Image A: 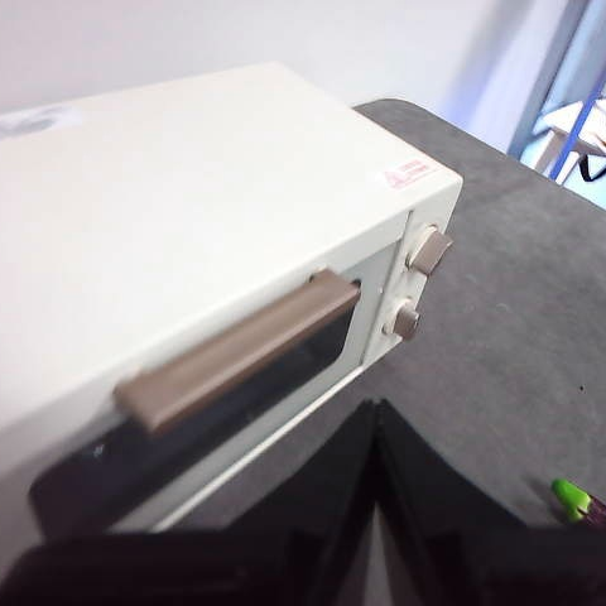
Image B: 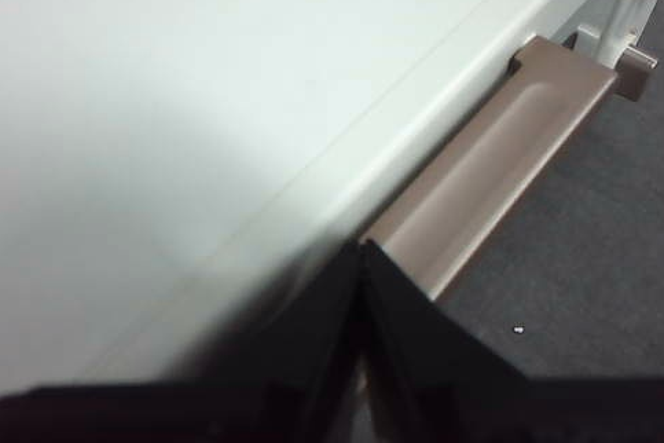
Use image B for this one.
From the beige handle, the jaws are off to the left as seen in the photo.
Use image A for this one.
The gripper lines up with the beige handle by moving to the left.
